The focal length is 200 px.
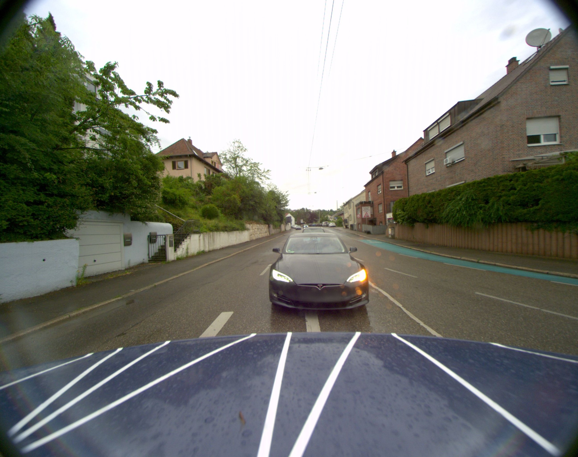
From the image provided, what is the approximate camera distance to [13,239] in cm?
518

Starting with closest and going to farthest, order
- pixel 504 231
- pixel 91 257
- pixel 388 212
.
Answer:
pixel 91 257
pixel 504 231
pixel 388 212

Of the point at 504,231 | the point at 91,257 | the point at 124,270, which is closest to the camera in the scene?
the point at 91,257

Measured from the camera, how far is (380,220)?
102 feet

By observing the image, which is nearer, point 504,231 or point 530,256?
point 530,256

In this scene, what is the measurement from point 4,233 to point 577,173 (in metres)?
18.4

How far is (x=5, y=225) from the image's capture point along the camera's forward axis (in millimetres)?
4870

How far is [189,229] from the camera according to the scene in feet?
46.4

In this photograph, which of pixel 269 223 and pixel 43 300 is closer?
pixel 43 300

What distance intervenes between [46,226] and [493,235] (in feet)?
60.1

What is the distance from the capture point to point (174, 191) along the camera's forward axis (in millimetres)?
14735

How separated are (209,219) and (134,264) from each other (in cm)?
897

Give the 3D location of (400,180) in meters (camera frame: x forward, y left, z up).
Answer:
(27.96, -15.17, 6.87)

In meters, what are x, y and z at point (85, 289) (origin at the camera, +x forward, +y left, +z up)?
(6.45, 6.49, -1.86)

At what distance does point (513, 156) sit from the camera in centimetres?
1180

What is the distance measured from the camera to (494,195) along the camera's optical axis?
10329 mm

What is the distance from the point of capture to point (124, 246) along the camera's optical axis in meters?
9.39

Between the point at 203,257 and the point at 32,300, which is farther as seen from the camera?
the point at 203,257

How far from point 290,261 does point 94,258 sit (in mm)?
8433

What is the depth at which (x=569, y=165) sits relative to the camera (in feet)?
27.0

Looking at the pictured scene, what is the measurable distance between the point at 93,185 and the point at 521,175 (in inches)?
720

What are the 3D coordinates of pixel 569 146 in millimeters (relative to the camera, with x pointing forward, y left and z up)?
(11600, -15942, 4776)

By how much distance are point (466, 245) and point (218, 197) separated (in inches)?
837
